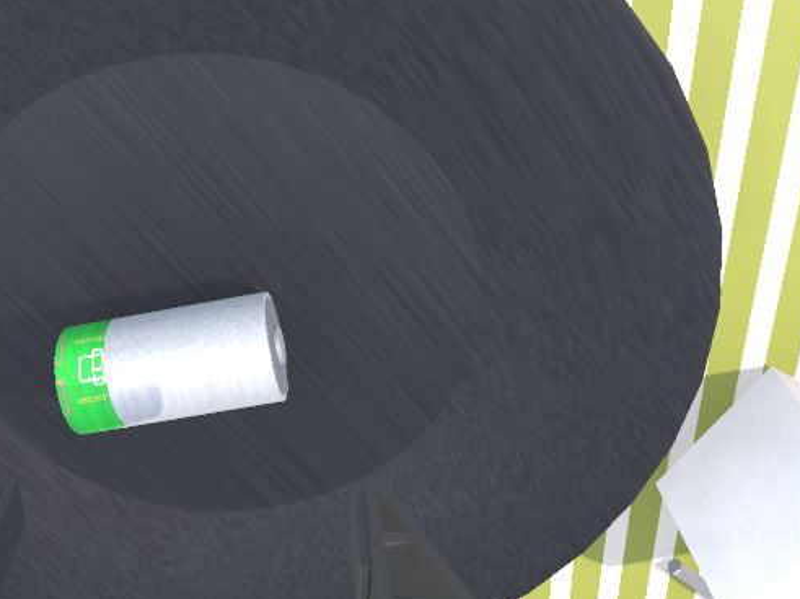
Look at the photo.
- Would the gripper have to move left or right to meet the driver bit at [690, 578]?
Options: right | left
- right
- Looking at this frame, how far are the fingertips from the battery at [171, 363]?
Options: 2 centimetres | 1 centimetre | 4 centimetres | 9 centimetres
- 4 centimetres
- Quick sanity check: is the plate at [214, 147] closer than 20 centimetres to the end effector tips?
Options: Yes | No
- Yes
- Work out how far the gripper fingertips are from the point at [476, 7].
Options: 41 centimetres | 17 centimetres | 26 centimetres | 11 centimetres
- 11 centimetres
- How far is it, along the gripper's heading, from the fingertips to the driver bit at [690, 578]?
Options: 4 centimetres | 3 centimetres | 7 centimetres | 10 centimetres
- 7 centimetres
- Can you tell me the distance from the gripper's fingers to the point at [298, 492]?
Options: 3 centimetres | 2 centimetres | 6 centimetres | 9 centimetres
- 9 centimetres
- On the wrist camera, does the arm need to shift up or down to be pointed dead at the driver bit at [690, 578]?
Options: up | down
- down
